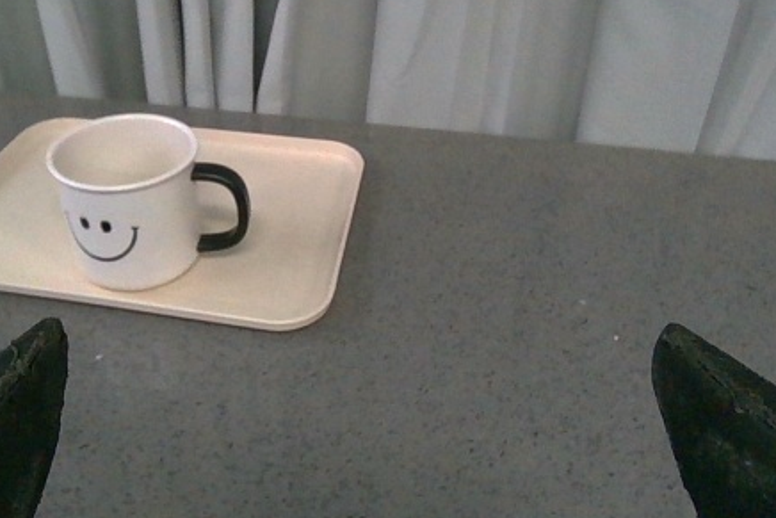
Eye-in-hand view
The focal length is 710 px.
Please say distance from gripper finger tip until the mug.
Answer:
16.4 in.
